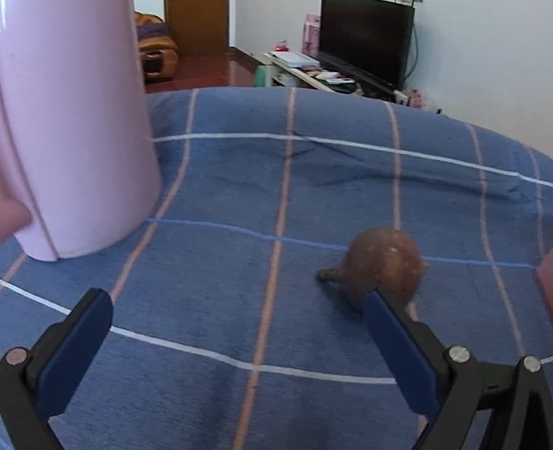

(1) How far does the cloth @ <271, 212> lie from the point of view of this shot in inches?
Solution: 8.7 in.
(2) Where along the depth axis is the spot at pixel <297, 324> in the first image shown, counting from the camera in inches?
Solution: 6.2 in.
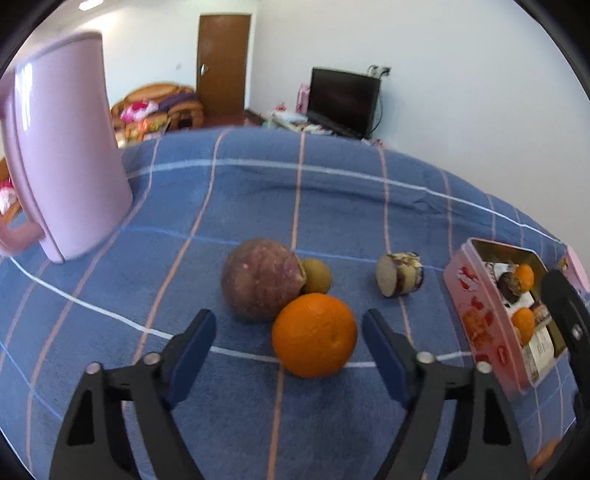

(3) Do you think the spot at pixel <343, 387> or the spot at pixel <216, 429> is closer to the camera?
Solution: The spot at pixel <216, 429>.
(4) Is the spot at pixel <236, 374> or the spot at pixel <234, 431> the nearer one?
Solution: The spot at pixel <234, 431>.
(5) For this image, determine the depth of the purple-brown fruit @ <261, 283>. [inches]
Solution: 4.5 in.
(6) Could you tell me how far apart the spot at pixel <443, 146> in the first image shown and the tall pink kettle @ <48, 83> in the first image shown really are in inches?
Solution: 11.4 in.
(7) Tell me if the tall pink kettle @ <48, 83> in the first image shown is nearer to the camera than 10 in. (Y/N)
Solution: Y.
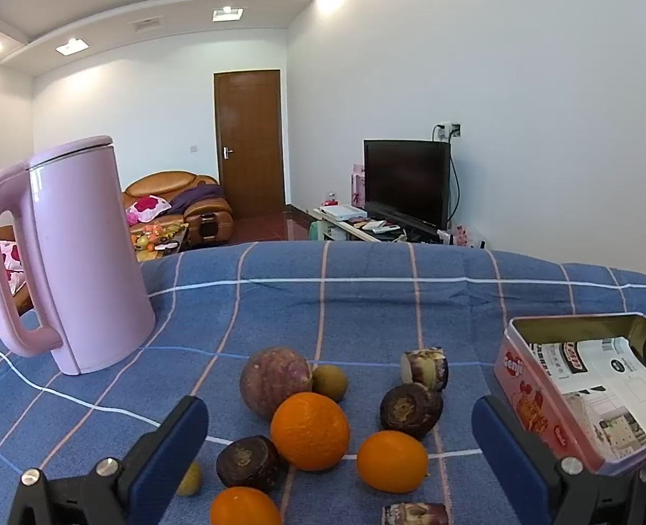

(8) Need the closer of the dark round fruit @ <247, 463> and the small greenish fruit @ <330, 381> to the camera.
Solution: The dark round fruit.
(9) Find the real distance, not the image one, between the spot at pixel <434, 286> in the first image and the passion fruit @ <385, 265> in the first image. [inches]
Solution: 2.8 in.
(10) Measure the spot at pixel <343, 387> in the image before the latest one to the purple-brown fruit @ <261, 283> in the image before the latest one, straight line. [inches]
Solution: 3.1 in.
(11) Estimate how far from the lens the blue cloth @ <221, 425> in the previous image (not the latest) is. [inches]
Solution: 3.6 in.
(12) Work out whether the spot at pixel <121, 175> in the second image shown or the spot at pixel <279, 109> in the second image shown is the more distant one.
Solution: The spot at pixel <279, 109> in the second image shown.
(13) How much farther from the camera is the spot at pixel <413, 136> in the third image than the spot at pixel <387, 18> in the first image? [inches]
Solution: 24.4 in.
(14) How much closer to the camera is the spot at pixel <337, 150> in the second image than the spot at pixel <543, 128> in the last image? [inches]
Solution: 30.5 in.
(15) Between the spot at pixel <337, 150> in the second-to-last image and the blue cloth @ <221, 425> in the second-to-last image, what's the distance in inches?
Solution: 10.0 in.
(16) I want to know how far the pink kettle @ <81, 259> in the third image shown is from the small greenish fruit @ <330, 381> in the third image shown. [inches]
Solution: 9.4 in.
